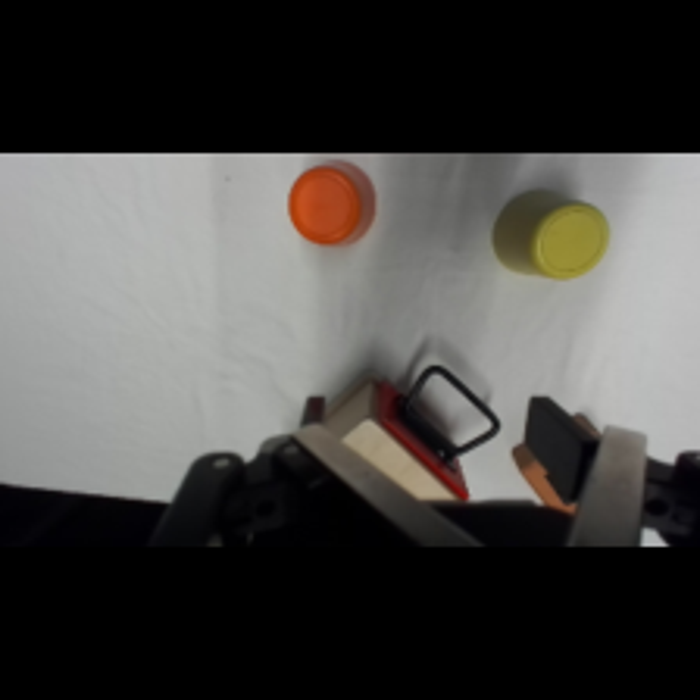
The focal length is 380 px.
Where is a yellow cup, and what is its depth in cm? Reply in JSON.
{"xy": [545, 235], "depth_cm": 29.1}
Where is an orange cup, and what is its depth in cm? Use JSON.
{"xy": [332, 201], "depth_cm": 29.6}
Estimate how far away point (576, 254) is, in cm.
29.5
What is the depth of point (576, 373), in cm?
41.1
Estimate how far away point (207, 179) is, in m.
0.37
